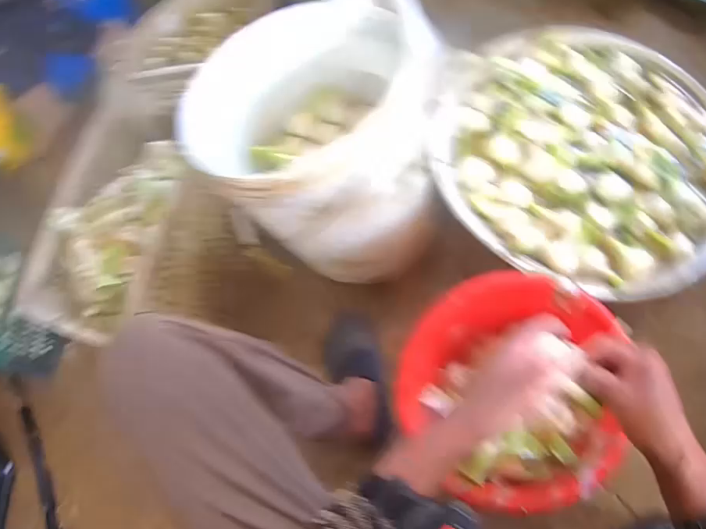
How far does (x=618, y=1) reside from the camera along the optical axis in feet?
3.85

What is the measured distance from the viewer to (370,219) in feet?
2.20

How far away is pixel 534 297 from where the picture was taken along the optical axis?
560mm

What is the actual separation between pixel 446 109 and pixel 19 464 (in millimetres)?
1302

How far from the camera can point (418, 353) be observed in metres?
0.59

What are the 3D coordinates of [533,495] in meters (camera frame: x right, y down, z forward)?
(0.195, 0.255, 0.458)

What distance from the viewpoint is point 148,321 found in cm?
41.2

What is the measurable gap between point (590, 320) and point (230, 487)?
0.45m

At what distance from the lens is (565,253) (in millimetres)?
632

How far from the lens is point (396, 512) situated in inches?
13.05

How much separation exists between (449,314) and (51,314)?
742mm

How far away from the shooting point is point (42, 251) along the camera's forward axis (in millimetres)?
825

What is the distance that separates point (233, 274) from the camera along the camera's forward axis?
0.89 metres

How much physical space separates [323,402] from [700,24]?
60.38 inches

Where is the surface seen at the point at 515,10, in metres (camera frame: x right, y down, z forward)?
(0.434, -0.747, 1.184)

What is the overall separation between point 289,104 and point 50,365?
36.15 inches

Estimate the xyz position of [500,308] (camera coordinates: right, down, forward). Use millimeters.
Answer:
(183, 53, 571)
